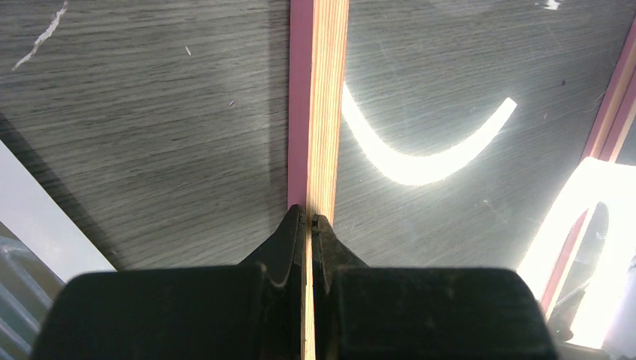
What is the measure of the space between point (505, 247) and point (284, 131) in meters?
0.263

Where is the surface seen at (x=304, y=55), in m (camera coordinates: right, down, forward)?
(-0.005, -0.049, 0.127)

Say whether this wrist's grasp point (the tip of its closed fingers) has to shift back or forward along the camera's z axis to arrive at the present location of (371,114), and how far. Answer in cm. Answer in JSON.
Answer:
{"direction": "forward", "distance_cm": 2.1}

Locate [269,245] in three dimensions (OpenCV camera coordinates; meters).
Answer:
(-0.015, 0.020, 0.101)

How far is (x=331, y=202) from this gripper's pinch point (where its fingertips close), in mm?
12

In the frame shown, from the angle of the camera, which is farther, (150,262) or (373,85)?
(373,85)

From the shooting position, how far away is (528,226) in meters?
0.313

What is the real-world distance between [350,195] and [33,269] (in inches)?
5.53

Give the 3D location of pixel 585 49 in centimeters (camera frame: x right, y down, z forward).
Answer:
(20.9, -10.3, 25.0)

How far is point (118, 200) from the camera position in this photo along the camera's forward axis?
0.125m

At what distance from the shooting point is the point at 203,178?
13.9 centimetres

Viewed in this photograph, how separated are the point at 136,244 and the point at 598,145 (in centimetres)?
39.6

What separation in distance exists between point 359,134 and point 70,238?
132 millimetres

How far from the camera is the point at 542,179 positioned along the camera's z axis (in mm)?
292

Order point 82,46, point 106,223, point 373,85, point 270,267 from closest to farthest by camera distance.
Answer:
point 270,267
point 82,46
point 106,223
point 373,85

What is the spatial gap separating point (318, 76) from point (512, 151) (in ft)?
0.647

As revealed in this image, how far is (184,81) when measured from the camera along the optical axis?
122 millimetres

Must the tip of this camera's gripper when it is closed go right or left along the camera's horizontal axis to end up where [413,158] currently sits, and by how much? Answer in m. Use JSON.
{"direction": "right", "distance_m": 0.062}

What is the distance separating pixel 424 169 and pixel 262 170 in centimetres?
10.9

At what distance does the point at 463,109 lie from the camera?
205 millimetres

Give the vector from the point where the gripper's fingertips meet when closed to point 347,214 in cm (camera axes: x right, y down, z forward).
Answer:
(2.0, 0.1, 3.8)

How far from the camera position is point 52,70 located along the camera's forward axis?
102mm

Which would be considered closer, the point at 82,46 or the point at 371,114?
the point at 82,46

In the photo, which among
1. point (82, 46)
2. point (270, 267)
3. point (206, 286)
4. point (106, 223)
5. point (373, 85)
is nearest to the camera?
point (206, 286)

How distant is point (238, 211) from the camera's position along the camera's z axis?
6.02 inches

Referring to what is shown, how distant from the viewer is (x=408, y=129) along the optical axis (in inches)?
7.37
